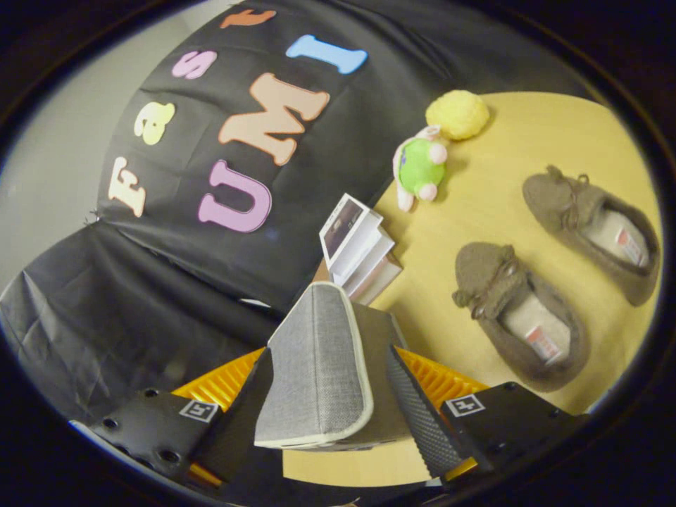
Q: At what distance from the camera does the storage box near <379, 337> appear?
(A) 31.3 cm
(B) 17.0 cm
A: (A) 31.3 cm
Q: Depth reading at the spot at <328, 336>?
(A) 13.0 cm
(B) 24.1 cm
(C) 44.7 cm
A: (B) 24.1 cm
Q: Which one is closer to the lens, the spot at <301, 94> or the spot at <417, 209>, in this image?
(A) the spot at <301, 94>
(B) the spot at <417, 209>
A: (B) the spot at <417, 209>
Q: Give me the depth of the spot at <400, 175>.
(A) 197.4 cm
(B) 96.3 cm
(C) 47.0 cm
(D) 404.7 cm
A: (C) 47.0 cm
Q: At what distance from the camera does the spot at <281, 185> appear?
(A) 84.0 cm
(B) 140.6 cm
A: (A) 84.0 cm
